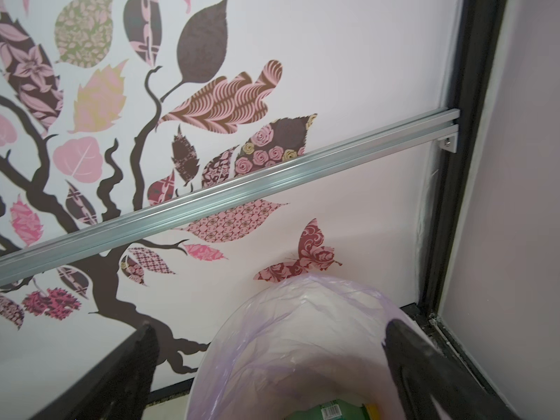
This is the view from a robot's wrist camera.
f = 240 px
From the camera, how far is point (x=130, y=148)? 301 millimeters
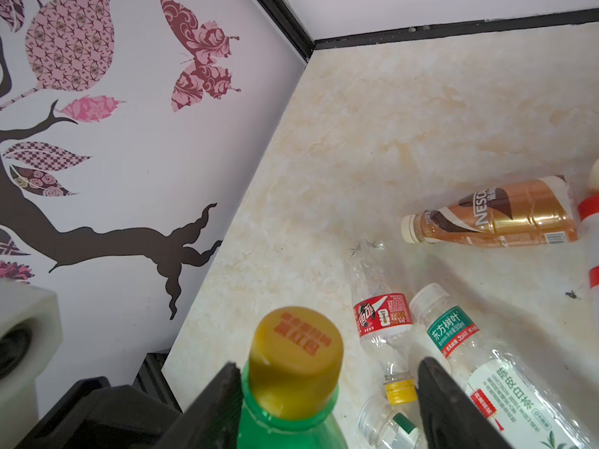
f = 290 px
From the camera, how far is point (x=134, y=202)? 559 millimeters
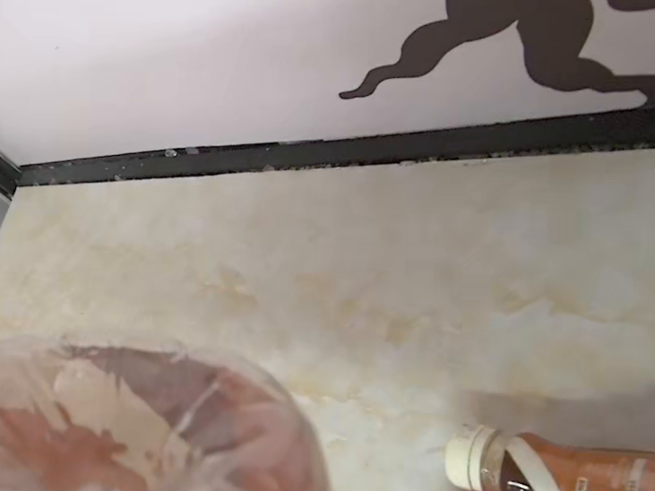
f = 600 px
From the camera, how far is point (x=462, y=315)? 421 millimeters
